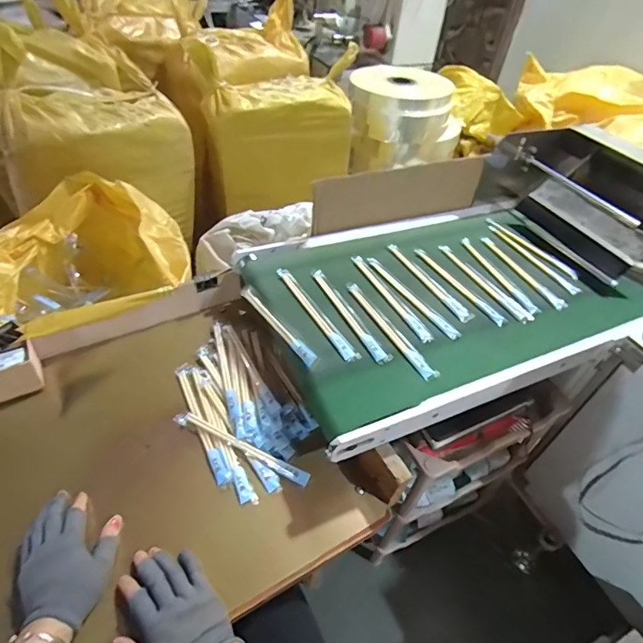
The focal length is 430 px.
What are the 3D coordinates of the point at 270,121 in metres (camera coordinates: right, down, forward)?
(-0.138, -0.540, 1.148)

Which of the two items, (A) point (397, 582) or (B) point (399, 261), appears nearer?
(B) point (399, 261)

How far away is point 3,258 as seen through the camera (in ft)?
2.494

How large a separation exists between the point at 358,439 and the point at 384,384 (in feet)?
0.318

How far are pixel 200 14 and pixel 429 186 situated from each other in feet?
3.745

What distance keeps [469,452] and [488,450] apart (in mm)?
34

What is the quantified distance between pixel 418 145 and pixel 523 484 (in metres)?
1.232

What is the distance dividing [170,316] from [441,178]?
0.610 meters

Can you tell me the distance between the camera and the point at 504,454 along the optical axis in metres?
0.913

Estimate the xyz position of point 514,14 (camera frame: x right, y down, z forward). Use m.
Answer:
(1.009, -1.604, 2.228)

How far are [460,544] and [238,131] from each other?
121.0 centimetres

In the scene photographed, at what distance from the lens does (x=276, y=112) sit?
114.0cm

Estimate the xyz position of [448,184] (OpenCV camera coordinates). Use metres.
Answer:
(0.270, -0.291, 0.909)

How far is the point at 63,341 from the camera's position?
2.323 ft

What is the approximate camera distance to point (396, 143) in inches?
64.55

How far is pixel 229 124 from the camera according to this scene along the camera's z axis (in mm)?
1127

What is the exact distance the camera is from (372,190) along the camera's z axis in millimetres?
841

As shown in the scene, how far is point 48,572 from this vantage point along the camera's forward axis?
1.527ft

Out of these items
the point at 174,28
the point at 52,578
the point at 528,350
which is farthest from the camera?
the point at 174,28

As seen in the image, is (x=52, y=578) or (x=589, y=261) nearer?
(x=52, y=578)

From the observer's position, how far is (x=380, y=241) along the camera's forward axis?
0.847m

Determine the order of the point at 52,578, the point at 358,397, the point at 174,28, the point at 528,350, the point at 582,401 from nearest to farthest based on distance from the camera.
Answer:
the point at 52,578, the point at 358,397, the point at 528,350, the point at 582,401, the point at 174,28

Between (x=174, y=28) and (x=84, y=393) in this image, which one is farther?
(x=174, y=28)
